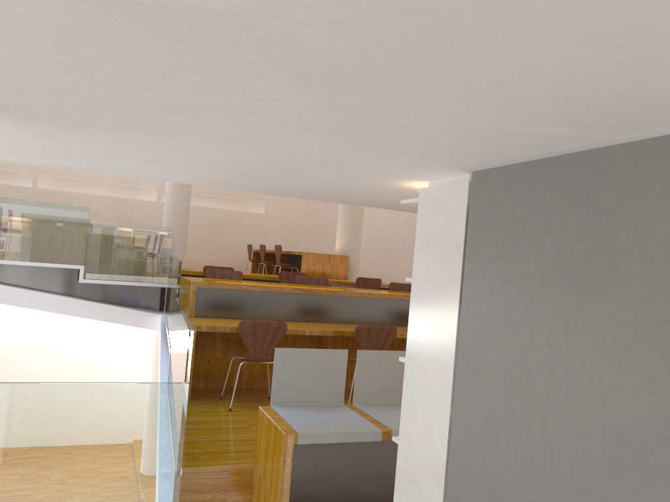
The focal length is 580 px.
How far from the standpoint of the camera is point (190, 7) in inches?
33.4

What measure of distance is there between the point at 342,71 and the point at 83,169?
2255mm

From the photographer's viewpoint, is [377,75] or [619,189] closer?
[377,75]

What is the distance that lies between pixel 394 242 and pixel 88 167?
8963mm

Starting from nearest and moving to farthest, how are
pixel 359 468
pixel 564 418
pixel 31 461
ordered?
1. pixel 564 418
2. pixel 31 461
3. pixel 359 468

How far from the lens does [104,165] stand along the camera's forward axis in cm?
268

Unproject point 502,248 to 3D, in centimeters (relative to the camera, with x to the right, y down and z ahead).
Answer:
(53, -1, 183)

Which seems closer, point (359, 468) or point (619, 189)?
point (619, 189)

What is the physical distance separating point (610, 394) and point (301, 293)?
162 inches

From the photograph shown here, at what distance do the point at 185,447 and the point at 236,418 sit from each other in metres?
0.74

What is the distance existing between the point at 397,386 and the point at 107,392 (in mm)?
1699

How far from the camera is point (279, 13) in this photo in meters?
0.84

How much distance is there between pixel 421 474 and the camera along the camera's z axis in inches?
85.2

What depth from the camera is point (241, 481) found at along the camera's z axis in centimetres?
328

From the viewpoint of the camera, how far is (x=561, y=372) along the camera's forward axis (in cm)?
156

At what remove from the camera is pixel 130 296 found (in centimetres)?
802

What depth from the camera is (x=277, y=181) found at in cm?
274

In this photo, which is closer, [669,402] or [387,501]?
[669,402]

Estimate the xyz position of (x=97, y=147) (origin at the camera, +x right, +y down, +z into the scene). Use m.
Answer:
(-0.90, -0.39, 2.19)

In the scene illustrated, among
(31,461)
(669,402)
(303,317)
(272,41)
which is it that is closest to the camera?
(272,41)

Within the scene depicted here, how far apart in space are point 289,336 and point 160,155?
3.30 meters

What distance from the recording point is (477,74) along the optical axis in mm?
1028

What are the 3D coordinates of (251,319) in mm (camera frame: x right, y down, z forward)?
(-755, 619, 5250)
